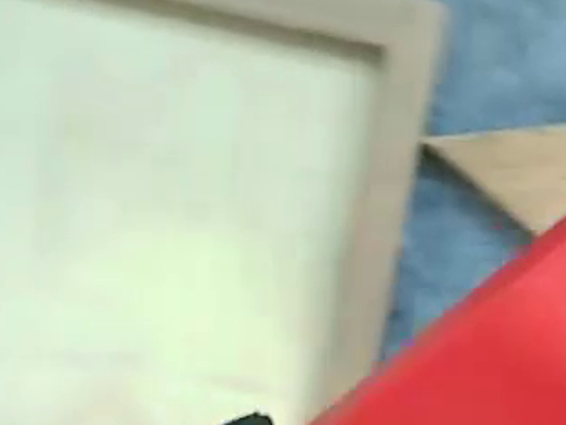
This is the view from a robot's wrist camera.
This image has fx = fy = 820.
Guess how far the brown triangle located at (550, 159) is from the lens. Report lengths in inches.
Somewhere near 6.0 inches.
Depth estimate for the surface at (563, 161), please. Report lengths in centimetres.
Roughly 15.2 centimetres.
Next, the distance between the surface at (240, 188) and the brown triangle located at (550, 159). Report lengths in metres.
~0.061 metres
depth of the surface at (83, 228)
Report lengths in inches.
It's 6.8 inches away.
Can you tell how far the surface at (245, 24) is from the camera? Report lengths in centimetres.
I'd say 16.3 centimetres.
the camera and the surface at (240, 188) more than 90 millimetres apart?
Yes.
